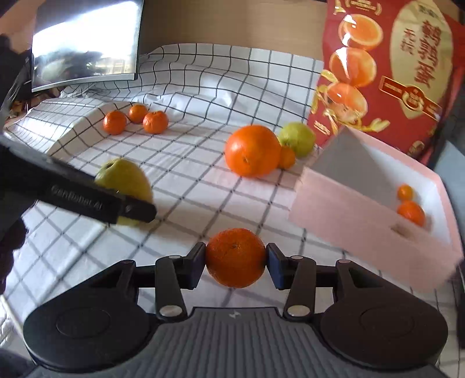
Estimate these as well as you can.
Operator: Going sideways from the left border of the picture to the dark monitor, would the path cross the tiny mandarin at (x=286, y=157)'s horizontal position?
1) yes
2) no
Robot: 2
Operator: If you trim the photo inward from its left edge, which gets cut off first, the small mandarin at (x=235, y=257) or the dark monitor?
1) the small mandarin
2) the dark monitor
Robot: 2
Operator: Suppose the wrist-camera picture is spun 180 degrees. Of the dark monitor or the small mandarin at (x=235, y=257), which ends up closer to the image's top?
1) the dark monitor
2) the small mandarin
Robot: 2
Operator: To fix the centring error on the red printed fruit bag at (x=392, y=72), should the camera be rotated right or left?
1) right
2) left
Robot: 1
